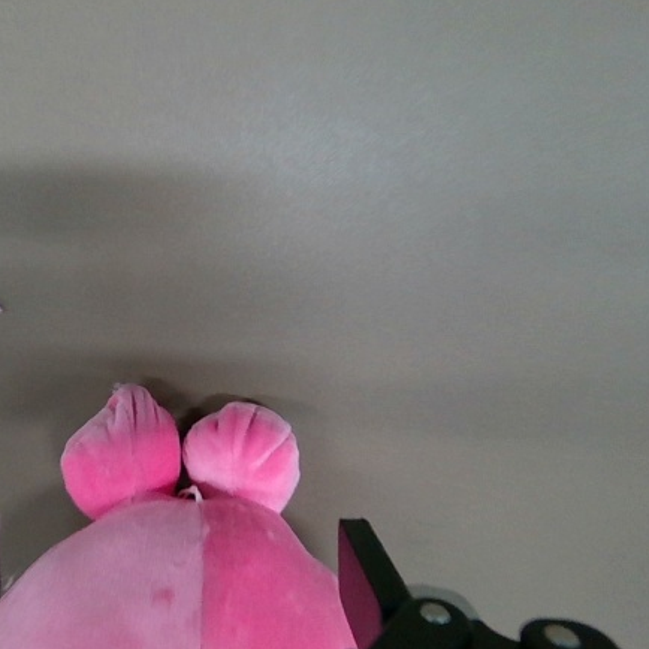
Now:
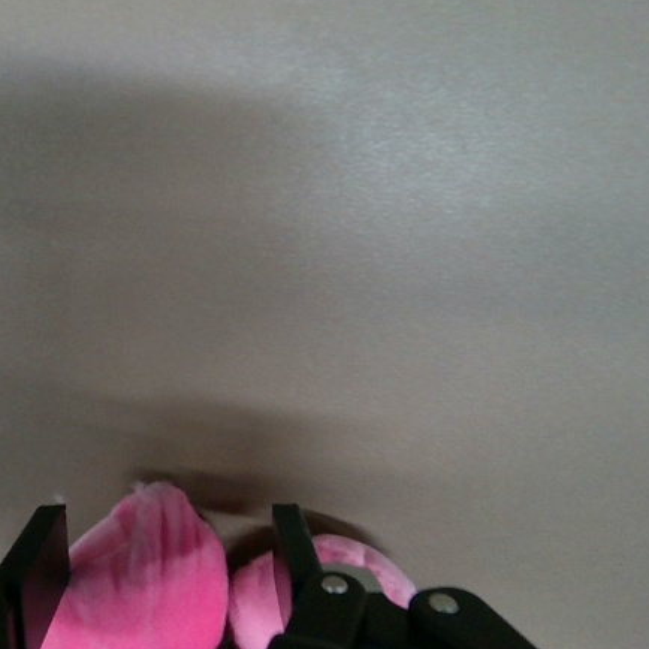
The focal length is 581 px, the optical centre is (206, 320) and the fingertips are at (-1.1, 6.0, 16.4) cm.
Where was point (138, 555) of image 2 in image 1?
[120, 422]
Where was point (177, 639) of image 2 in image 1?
[149, 466]
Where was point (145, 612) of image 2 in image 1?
[128, 452]
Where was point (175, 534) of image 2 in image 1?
[141, 410]
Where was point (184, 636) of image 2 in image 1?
[154, 464]
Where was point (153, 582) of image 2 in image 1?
[130, 436]
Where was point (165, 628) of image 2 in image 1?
[141, 460]
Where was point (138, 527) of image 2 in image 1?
[119, 407]
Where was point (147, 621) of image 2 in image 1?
[130, 456]
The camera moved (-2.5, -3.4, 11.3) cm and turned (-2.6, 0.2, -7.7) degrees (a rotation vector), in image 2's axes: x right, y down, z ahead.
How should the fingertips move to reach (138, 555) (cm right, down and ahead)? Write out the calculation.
In image 1: (120, 422)
Lens distortion: small
Without the rotation = (120, 422) rotated by (2.6, -0.2, 7.7) degrees = (107, 383)
Disparity in y = 383 - 555 = -172 px
Pixels from centre = 383 - 320 = 63 px
Depth = (focal length · move down - pixels from centre · move ahead) / disparity = (581 · (-3.4) - 63 · 11.3) / (-172) = (-1975.4 - 711.9) / (-172) = -2687.3 / (-172) = 15.6 cm
Right of the camera = (x - centre x) · depth / focal length = (138 - 206) · 15.6 / 581 = -1.8 cm
Down from the camera = (y - centre y) · depth / focal length = (555 - 320) · 15.6 / 581 = 6.3 cm
Offset = (right, down, depth) - fingertips = (-1.8, 6.3, 15.6) - (-1.1, 6.0, 16.4) = (-0.7, 0.3, -0.8) cm
Between the fingers? yes
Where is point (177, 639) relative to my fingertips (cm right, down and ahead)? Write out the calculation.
In image 1: (149, 466)
Lens distortion: small
Without the rotation = (149, 466) rotated by (2.6, -0.2, 7.7) degrees = (130, 429)
Disparity in y = 429 - 639 = -210 px
Pixels from centre = 429 - 320 = 109 px
Depth = (focal length · move down - pixels from centre · move ahead) / disparity = (581 · (-3.4) - 109 · 11.3) / (-210) = (-1975.4 - 1231.7) / (-210) = -3207.1 / (-210) = 15.3 cm
Right of the camera = (x - centre x) · depth / focal length = (177 - 206) · 15.3 / 581 = -0.8 cm
Down from the camera = (y - centre y) · depth / focal length = (639 - 320) · 15.3 / 581 = 8.4 cm
Offset = (right, down, depth) - fingertips = (-0.8, 8.4, 15.3) - (-1.1, 6.0, 16.4) = (0.3, 2.4, -1.1) cm
Between the fingers? no
